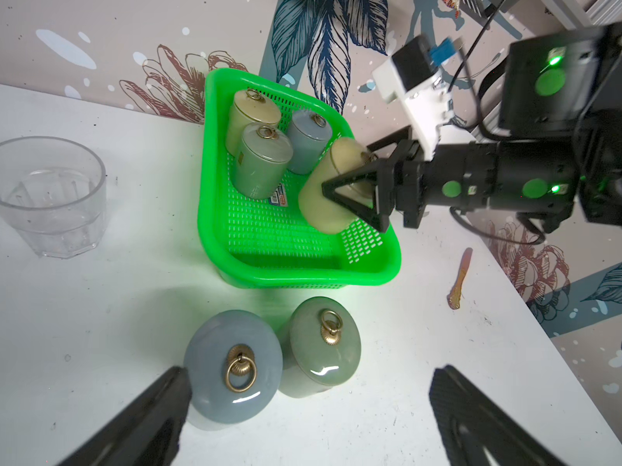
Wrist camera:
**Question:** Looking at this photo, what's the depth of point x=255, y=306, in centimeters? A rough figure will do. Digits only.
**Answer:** 34

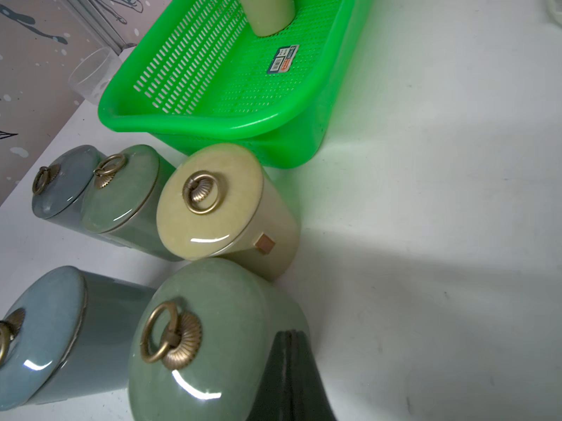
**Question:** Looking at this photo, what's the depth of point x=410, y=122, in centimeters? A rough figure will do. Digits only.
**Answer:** 22

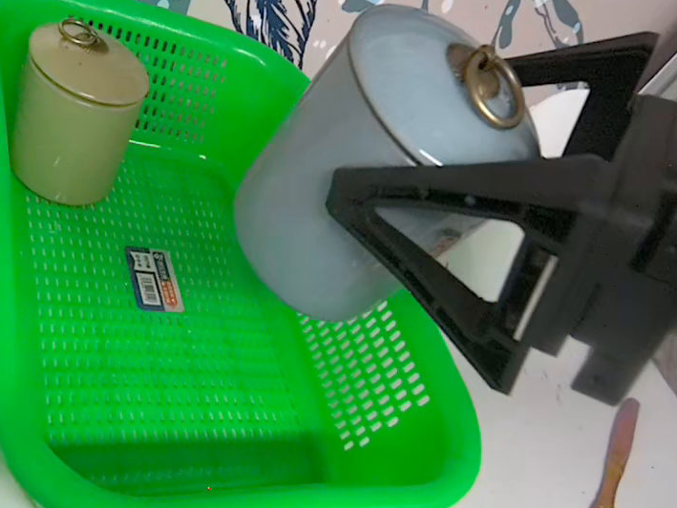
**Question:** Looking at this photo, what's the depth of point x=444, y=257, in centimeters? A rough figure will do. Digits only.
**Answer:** 24

